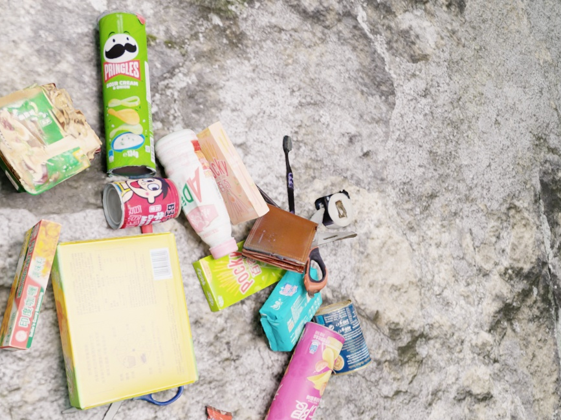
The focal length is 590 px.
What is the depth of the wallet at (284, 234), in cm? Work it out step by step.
Edge pixels: (250, 229), (311, 250)
Actual size ~ 10.1 cm
Size in pixels = sqrt((311 - 250)**2 + (250 - 229)**2) = 65 px
Depth = focal length * actual size / size in pixels = 590 * 10.1 / 65 = 91.7 cm
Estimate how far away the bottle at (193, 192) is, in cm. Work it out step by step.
Edge pixels: (170, 133), (225, 255)
Actual size ~ 20.2 cm
Size in pixels = sqrt((225 - 170)**2 + (255 - 133)**2) = 134 px
Depth = focal length * actual size / size in pixels = 590 * 20.2 / 134 = 88.9 cm
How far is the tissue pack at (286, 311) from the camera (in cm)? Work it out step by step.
Edge pixels: (303, 275), (265, 335)
Actual size ~ 11.4 cm
Size in pixels = sqrt((303 - 265)**2 + (335 - 275)**2) = 71 px
Depth = focal length * actual size / size in pixels = 590 * 11.4 / 71 = 94.7 cm
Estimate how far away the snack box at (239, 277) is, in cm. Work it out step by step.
Edge pixels: (208, 304), (285, 270)
Actual size ~ 13.4 cm
Size in pixels = sqrt((285 - 208)**2 + (304 - 270)**2) = 84 px
Depth = focal length * actual size / size in pixels = 590 * 13.4 / 84 = 94.1 cm
